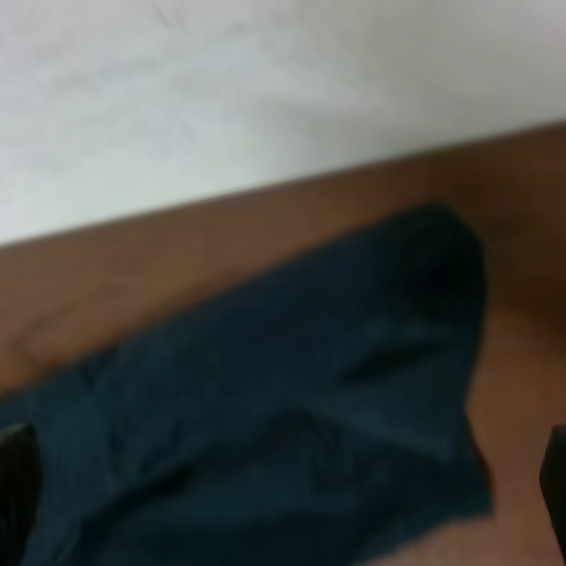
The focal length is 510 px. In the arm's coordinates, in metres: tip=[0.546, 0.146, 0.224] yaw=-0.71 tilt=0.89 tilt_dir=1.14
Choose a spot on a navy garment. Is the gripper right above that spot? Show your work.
Navy garment: at (257, 437)
Going straight down, the gripper lands at: (418, 493)
Gap right in the image ≈ -0.099 m
Gap up in the image ≈ 0.034 m
Image right, in the arm's axes = (cos(yaw), sin(yaw)) = (cos(-0.71), sin(-0.71)) = (0.758, -0.652)
Image up, in the arm's axes = (-sin(yaw), cos(yaw)) = (0.652, 0.758)
Move = gap right * image right + gap up * image up = -0.099 * (0.758, -0.652) + 0.034 * (0.652, 0.758) = (-0.053, 0.090) m
Goal = tip + move = (0.546, 0.146) + (-0.053, 0.090) = (0.493, 0.236) m
Length of the move = sqrt((-0.053)^2 + 0.090^2) = 0.104 m
Lined up (within 0.02 m)? 0.104 >= 0.02, so no
